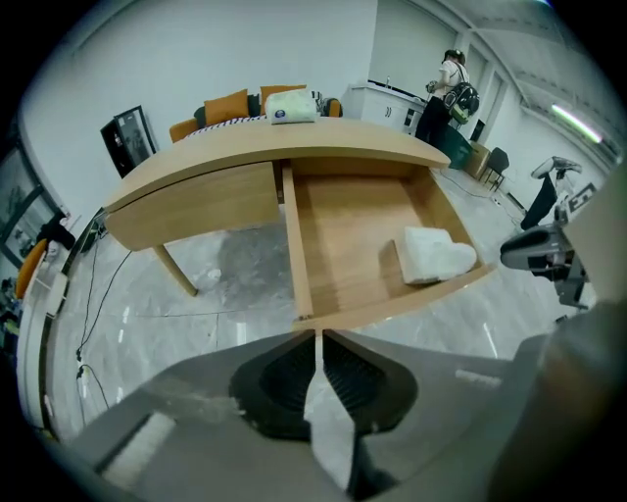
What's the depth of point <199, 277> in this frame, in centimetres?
Around 52.8cm.
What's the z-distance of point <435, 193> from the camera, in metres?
Depth: 0.272m.
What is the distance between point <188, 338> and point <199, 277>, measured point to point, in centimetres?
It comes to 25.1cm.
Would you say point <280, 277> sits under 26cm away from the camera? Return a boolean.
false
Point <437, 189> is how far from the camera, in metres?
Its depth is about 0.265m.
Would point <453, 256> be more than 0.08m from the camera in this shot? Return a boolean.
true
